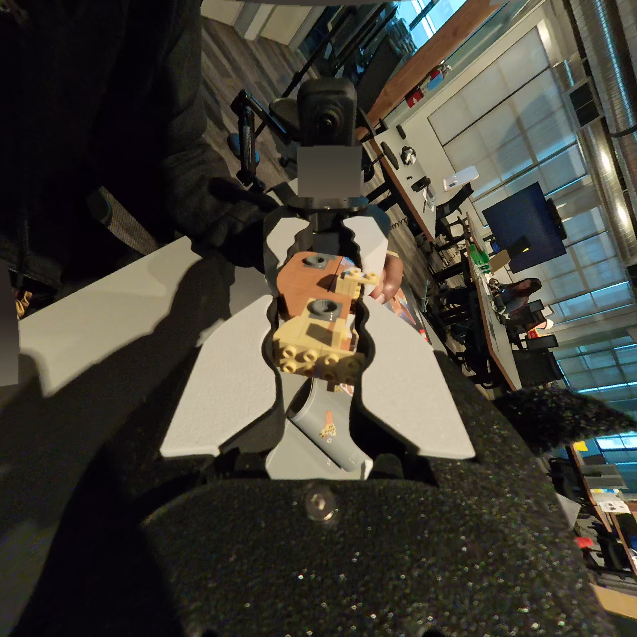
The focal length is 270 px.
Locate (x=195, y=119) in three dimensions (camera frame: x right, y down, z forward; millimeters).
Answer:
(-139, -225, 303)

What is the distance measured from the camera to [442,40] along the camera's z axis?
6.912 feet

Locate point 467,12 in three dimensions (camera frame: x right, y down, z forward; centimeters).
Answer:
(110.8, -227.2, 198.2)

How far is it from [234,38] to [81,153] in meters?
3.266

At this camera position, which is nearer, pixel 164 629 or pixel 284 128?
pixel 164 629

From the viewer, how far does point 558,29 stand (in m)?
4.302

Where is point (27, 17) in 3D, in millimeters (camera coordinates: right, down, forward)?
(-147, -153, 135)

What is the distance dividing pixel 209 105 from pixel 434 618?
238.2 centimetres

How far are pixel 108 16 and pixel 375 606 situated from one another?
0.973 ft

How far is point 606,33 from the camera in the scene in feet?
10.679

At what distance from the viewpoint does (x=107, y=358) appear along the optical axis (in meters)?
0.250

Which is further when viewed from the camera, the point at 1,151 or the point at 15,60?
the point at 1,151

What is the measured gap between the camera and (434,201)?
235.6 centimetres

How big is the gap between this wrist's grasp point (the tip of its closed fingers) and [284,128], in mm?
539

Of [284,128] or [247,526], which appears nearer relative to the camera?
[247,526]

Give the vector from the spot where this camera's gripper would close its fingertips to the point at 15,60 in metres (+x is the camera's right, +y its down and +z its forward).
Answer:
(-0.164, -0.130, 0.001)

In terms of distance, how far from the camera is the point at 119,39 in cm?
18.2

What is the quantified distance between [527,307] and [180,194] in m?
4.553

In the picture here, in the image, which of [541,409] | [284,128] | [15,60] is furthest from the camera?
[541,409]

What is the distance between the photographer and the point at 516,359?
2.937 meters

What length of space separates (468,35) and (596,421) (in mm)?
2818

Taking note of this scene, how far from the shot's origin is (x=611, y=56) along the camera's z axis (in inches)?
131.89

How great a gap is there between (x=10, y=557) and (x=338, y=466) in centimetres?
33.2

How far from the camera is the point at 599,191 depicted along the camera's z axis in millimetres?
4878

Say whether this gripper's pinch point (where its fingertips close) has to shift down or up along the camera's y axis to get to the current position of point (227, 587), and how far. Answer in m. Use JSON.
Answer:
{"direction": "down", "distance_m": 0.050}

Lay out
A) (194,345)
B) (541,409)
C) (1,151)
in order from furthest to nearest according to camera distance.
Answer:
(541,409) > (194,345) > (1,151)

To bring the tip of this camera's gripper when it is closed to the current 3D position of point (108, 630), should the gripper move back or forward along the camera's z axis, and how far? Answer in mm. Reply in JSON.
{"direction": "back", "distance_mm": 108}
